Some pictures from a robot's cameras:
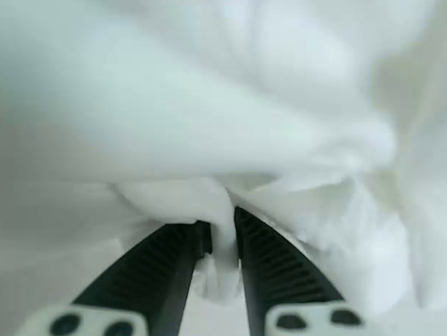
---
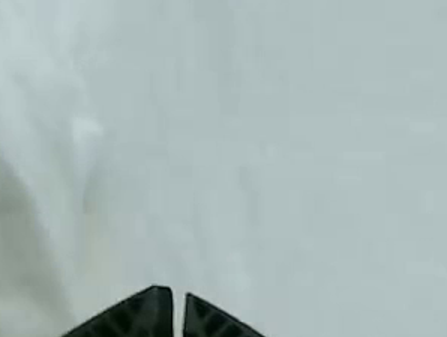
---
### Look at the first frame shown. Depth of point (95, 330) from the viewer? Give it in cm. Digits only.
7.2

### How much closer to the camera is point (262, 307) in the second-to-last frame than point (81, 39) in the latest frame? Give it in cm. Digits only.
6.5

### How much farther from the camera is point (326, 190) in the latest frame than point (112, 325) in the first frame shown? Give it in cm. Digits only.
8.6

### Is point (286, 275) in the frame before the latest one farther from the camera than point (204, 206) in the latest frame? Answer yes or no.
No.

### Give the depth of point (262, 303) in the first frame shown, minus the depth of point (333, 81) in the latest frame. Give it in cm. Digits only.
-6.8

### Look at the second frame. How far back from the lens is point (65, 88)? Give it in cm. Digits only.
15.1

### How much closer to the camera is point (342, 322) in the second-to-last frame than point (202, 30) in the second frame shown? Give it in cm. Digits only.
7.6

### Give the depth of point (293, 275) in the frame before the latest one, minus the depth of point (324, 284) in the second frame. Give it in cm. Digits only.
-6.7

